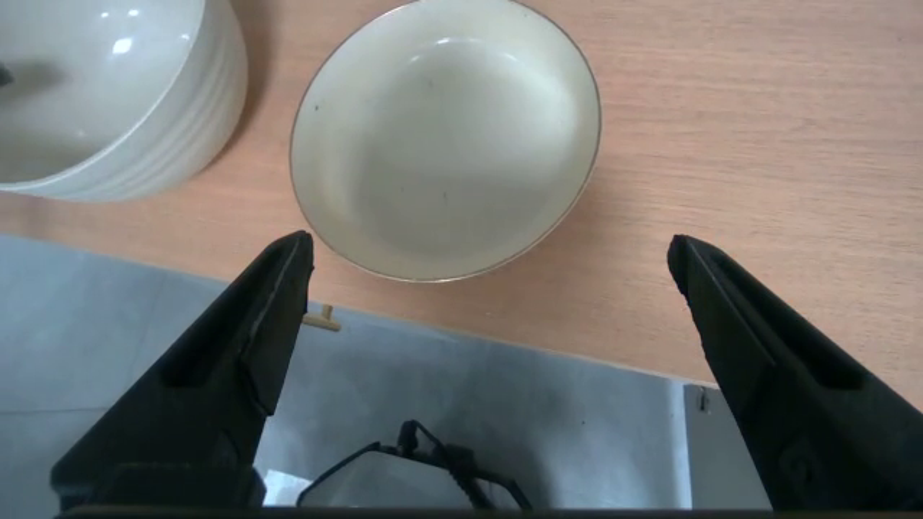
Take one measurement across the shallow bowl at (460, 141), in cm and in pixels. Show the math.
Physical size ≈ 14.6 cm
Edge pixels: (290, 141), (599, 141)
Size in the image = 599 - 290 = 309 px
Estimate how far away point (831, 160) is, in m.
0.212
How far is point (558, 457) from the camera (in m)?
0.903
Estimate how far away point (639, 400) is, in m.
0.897
